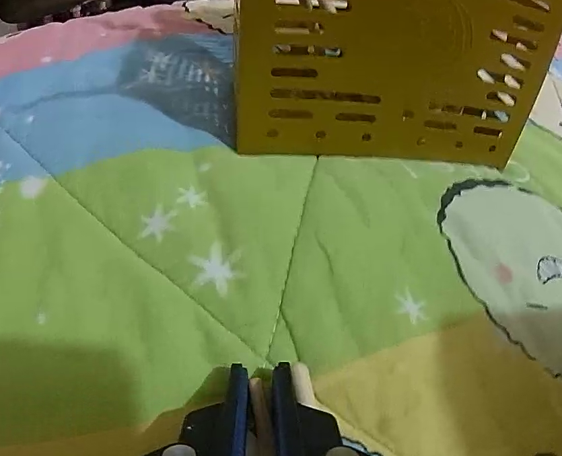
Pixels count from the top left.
Along the camera's viewing axis, the yellow slotted utensil holder at (x=394, y=48) is 15.9 centimeters out.
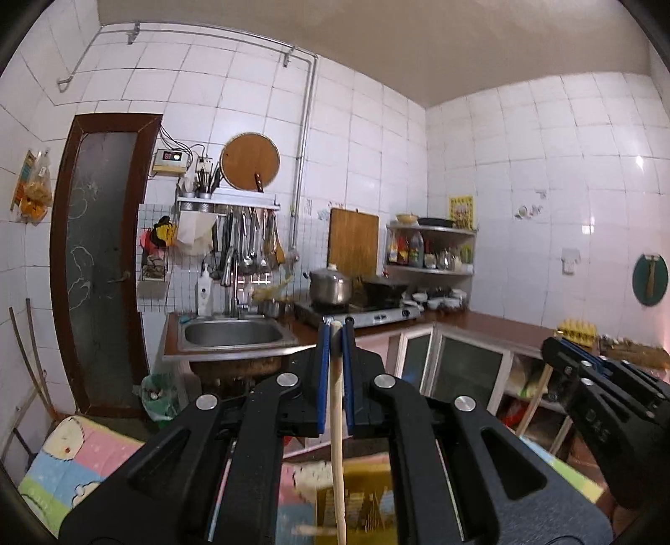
Along the camera's viewing axis, the point at (x=439, y=357) is 151.6 centimeters out.
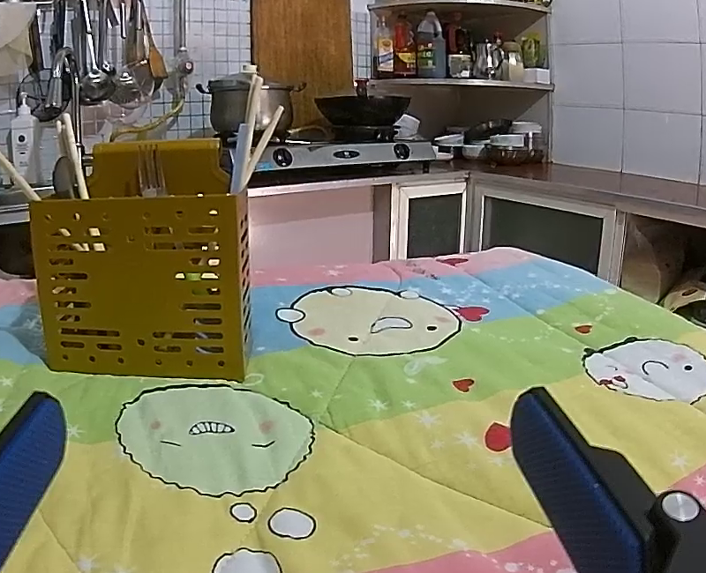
Along the camera's viewing axis, the fork at (x=149, y=168) is 39.7 centimeters out.
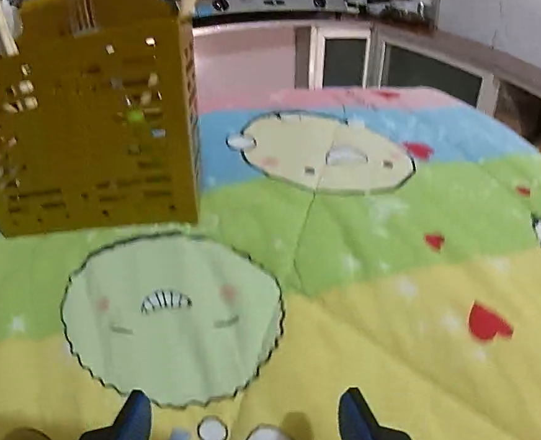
Along the camera's viewing axis, the upright yellow holder at (x=93, y=134) is 20.4 centimeters out.
